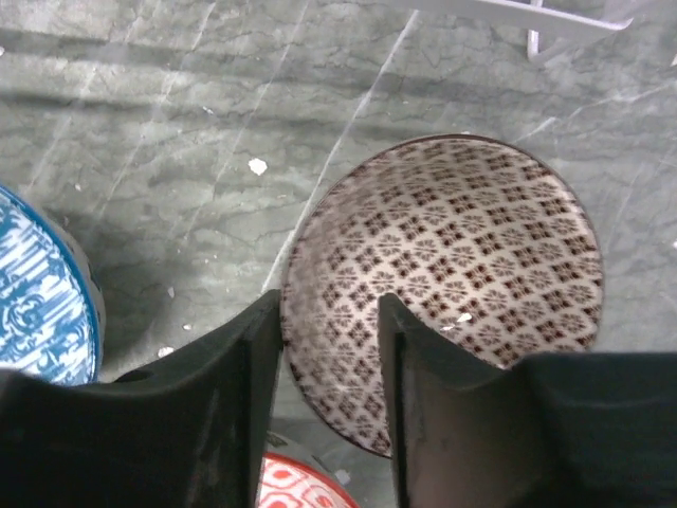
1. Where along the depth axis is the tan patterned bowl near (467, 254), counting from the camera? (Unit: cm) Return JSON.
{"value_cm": 17.6}
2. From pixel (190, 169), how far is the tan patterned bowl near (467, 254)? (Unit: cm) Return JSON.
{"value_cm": 12.5}
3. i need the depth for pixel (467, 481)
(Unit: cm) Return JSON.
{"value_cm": 5.5}
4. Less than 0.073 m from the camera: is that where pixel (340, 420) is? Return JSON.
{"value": false}
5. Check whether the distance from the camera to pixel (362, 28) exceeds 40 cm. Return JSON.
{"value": false}
